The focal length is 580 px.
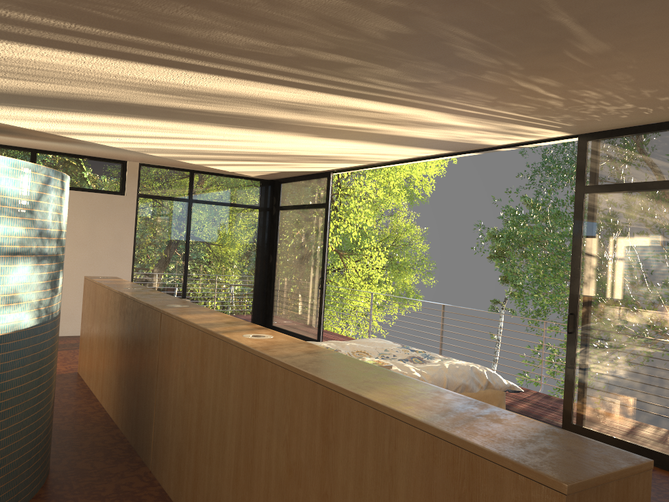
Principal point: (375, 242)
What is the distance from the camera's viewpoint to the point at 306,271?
8516 millimetres

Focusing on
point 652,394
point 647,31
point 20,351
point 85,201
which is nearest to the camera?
point 647,31

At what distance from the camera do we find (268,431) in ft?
7.20

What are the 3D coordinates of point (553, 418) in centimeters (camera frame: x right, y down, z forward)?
(160, 158, 520)

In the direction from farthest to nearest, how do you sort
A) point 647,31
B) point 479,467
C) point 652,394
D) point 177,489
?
point 652,394, point 177,489, point 647,31, point 479,467

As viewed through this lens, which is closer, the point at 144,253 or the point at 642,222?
the point at 642,222

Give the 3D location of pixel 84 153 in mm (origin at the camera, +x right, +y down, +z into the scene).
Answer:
(-3291, -1010, 6548)

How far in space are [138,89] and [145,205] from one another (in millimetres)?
7018

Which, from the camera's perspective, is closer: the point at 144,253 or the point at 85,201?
the point at 85,201

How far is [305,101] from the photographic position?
2.42 meters

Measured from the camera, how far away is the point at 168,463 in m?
3.18

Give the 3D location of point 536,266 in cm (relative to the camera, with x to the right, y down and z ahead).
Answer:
(294, 44, 1055)

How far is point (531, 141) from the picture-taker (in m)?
5.20

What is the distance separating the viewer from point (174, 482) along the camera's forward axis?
10.1 ft

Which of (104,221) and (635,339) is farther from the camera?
(104,221)

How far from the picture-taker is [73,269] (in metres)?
7.87

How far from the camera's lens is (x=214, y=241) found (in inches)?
359

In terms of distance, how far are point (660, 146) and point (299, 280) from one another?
18.6 ft

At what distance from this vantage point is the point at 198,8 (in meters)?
1.22

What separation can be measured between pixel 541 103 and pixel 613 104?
501 mm

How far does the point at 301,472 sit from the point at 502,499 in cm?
92

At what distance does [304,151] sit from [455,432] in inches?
143

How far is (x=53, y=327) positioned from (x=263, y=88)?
2.04m
